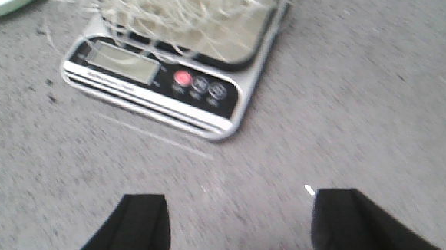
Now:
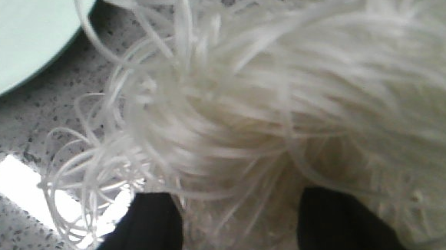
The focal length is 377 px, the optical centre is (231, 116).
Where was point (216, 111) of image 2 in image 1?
out of view
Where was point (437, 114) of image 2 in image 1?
out of view
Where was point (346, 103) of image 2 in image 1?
out of view
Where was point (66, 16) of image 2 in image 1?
out of view
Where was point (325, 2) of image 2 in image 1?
out of view
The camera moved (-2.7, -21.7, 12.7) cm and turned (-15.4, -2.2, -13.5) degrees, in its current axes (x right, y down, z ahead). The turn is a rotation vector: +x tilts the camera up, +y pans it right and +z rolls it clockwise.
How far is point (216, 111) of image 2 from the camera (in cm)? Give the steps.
Same point in image 1: out of view, so can't triangulate
Depth by eye ≈ 10.9 cm
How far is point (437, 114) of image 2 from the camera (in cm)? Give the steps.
Same point in image 1: out of view, so can't triangulate
Depth by eye ≈ 10.5 cm
